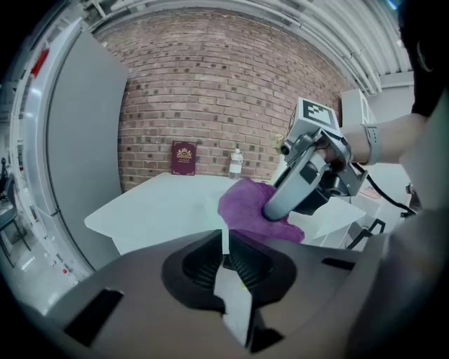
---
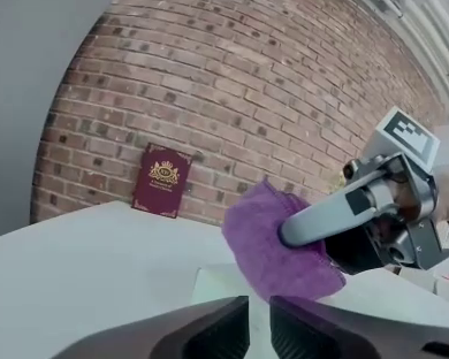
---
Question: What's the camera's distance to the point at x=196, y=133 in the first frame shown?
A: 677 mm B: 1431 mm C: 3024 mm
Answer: A

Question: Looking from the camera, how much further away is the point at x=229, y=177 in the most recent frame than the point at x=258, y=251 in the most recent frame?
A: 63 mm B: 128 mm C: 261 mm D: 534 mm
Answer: D

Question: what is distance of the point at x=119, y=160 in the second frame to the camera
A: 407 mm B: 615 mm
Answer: B

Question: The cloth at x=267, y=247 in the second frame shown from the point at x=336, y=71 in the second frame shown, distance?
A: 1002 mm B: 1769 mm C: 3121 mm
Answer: A

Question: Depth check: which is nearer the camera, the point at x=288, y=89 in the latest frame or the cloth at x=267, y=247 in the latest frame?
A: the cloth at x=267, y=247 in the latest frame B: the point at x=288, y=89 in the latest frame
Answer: A

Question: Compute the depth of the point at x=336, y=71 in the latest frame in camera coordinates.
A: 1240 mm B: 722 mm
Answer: B

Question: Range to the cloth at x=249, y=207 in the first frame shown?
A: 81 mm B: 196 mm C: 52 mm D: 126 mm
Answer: D

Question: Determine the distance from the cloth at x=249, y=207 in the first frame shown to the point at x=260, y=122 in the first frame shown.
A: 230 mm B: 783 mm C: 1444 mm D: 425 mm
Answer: B

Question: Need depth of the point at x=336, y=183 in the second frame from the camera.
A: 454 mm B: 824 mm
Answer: A

